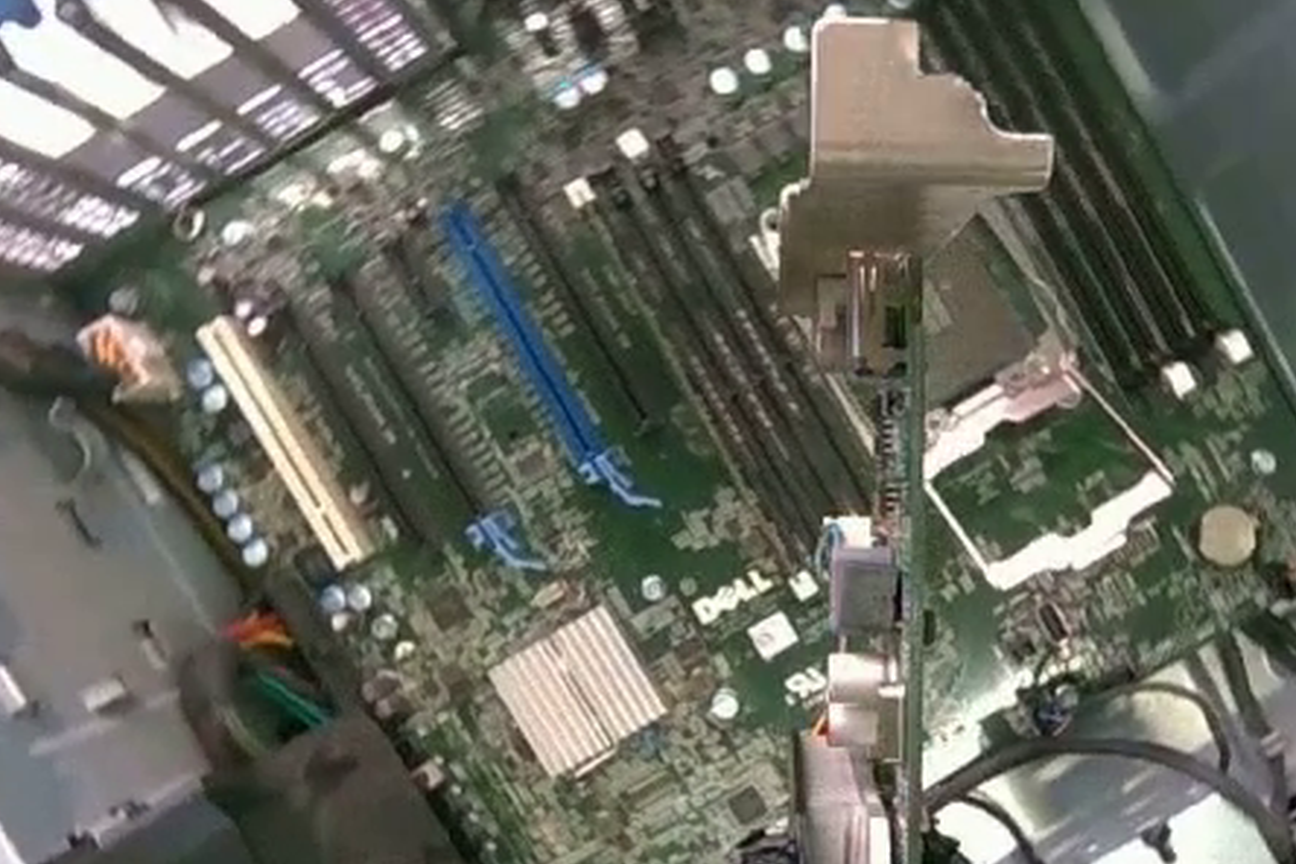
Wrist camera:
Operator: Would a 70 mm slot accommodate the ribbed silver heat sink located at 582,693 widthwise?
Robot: Yes
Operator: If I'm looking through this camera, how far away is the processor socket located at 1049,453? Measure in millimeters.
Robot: 375 mm
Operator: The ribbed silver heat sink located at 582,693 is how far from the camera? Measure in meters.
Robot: 0.371 m
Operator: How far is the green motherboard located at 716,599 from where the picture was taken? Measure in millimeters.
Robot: 376 mm
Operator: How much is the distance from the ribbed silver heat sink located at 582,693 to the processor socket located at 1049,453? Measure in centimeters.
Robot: 17.0 cm
